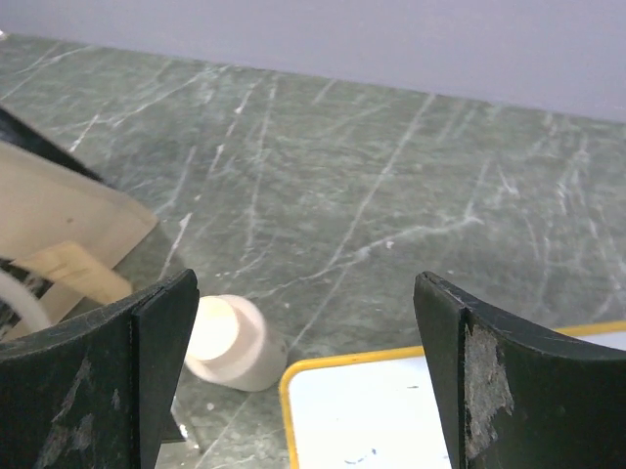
1. Does the spot at pixel column 97, row 343 sit beyond the 4 cm mark from the camera? (Y/N)
Y
2. What distance separates the spot at pixel column 537, row 356 from the spot at pixel column 221, row 234?
45.1 cm
3. For this photo, is the spot at pixel column 272, row 182 or the spot at pixel column 32, row 304 closer to the camera?
the spot at pixel column 32, row 304
4. How much more depth does the spot at pixel column 143, row 59 have than the spot at pixel column 221, row 234?
15.9 cm
5. Tell which is farther away: the spot at pixel column 515, row 240 or the spot at pixel column 537, row 356.
the spot at pixel column 515, row 240
